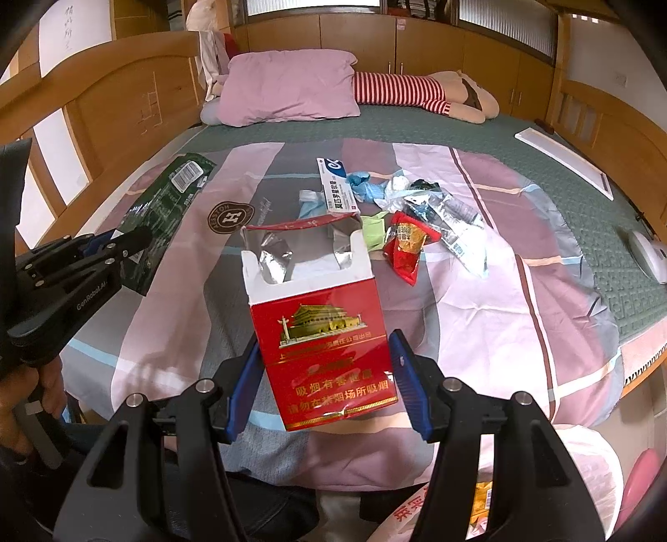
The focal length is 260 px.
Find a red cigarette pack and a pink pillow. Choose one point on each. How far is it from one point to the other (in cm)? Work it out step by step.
Red cigarette pack: at (321, 329), depth ~ 10.3 cm
Pink pillow: at (288, 87), depth ~ 70.9 cm
Gap in the image plane ~ 66.7 cm
Depth gap = 70.9 - 10.3 = 60.6 cm
Total distance = sqrt(gap in the image plane**2 + depth gap**2) = sqrt(66.7**2 + 60.6**2) = 90.1 cm
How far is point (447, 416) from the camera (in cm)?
6.1
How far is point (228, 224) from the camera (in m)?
0.381
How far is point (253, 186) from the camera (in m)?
0.450
